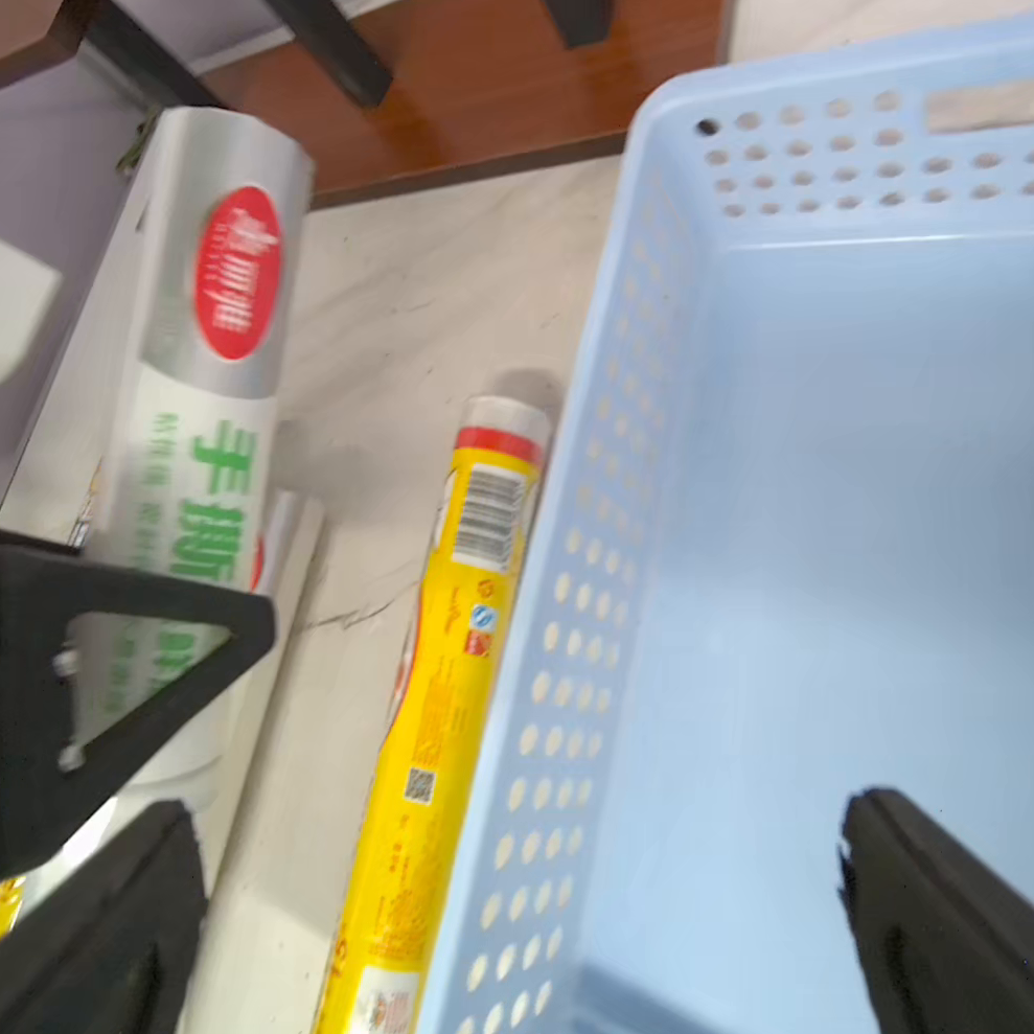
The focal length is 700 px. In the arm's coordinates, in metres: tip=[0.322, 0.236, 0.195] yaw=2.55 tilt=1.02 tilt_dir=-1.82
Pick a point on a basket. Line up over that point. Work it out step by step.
Basket: pixel (824, 582)
Spot straight below the gripper: (772, 825)
Error right in the picture ≈ 0.029 m
Error up in the picture ≈ 0.073 m
Picture right, in the arm's axes = (cos(yaw), sin(yaw)) = (cos(2.55), sin(2.55)) = (-0.830, 0.558)
Picture up, in the arm's axes = (-sin(yaw), cos(yaw)) = (-0.558, -0.830)
Move = error right × picture right + error up × picture up = 0.029 × (-0.830, 0.558) + 0.073 × (-0.558, -0.830) = (-0.065, -0.044) m
Goal = tip + move = (0.322, 0.236) + (-0.065, -0.044) = (0.257, 0.192) m
Length of the move = √((-0.065)² + (-0.044)²) = 0.078 m
Lined up before moving (within 0.02 m)? 0.078 ≥ 0.02, so no
